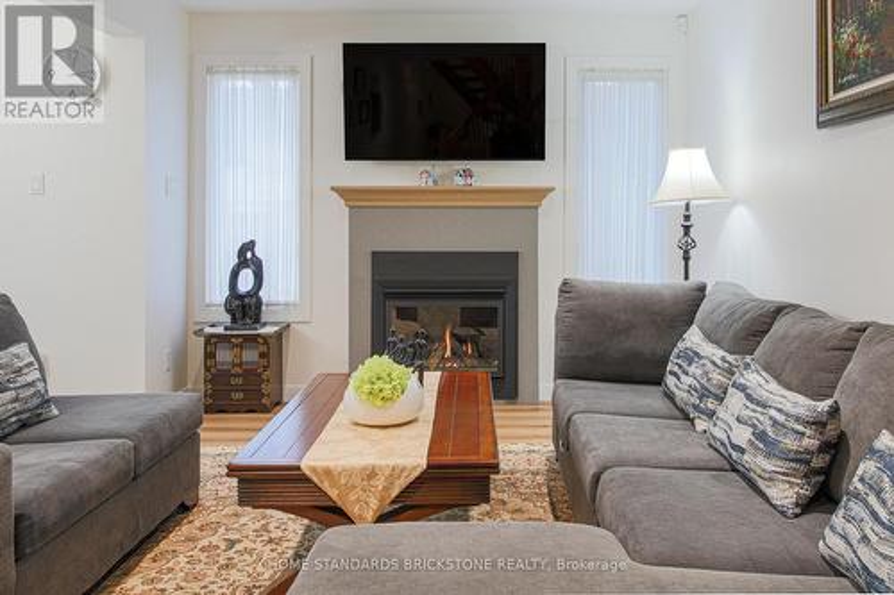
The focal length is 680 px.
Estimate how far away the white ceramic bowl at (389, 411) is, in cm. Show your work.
Endpoints: (344, 411), (423, 396)
Real size: about 28.5 cm
Apparent size = sqrt((423 - 344)^2 + (411 - 396)^2) = 80 px
Distance from the camera = focal length * real size / apparent size = 680 * 28.5 / 80 = 242.2 cm
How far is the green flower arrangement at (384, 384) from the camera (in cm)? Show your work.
Endpoints: (356, 368), (403, 394)
Real size: about 18.8 cm
Apparent size = sqrt((403 - 356)^2 + (394 - 368)^2) = 54 px
Distance from the camera = focal length * real size / apparent size = 680 * 18.8 / 54 = 236.7 cm
